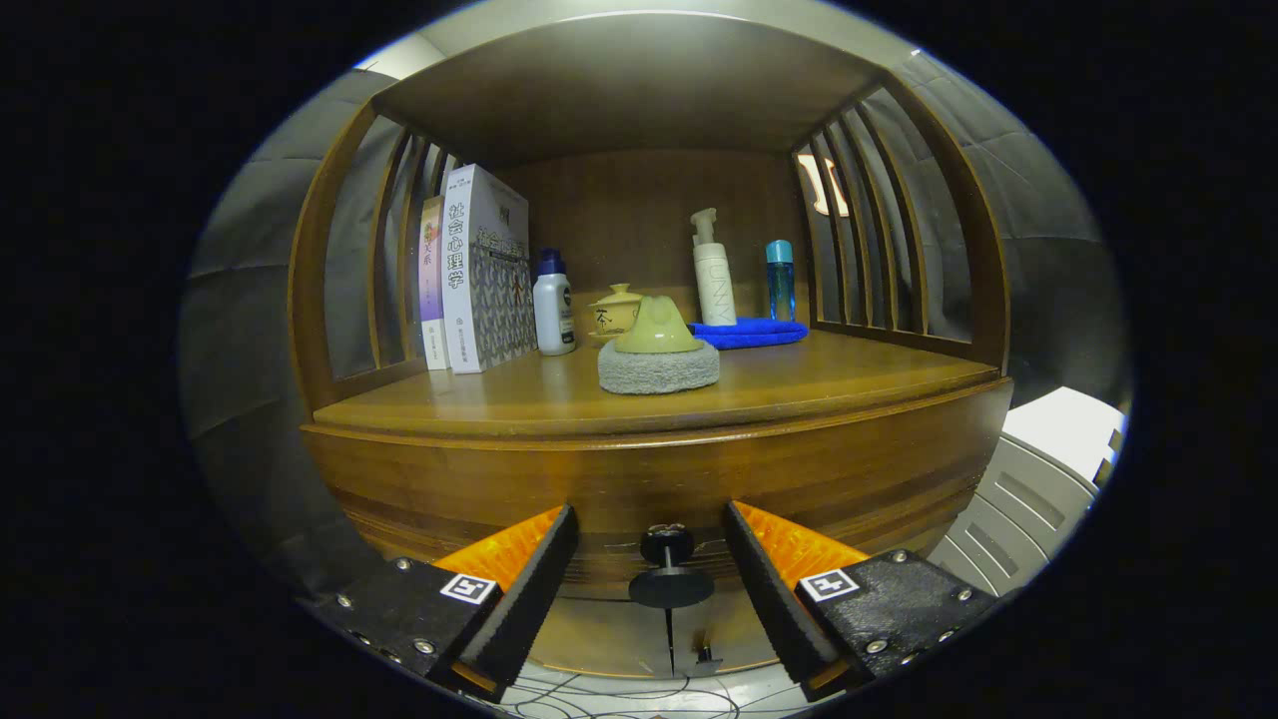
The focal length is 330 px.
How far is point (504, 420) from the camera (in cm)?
14.6
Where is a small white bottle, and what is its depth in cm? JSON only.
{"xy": [552, 291], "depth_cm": 32.9}
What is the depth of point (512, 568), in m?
0.085
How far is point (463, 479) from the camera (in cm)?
13.9
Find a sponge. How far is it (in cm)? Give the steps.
Location: (654, 372)
Endpoints: (598, 366), (719, 369)
Size in the image = √((719 - 598)² + (369 - 366)²) = 121 px
True size ≈ 7.3 cm
Distance = focal length · true size / size in the image = 330 · 7.3 / 121 = 19.9 cm
